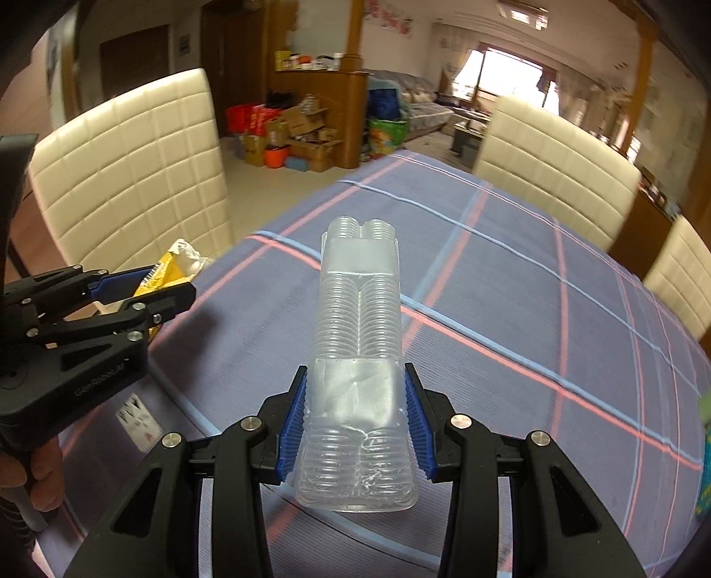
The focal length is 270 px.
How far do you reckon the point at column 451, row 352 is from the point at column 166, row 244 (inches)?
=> 22.6 inches.
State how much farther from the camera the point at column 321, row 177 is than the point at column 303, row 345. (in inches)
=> 71.2 inches.
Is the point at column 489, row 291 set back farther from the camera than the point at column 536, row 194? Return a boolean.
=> False
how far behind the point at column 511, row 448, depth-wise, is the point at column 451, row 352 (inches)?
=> 5.3 inches.
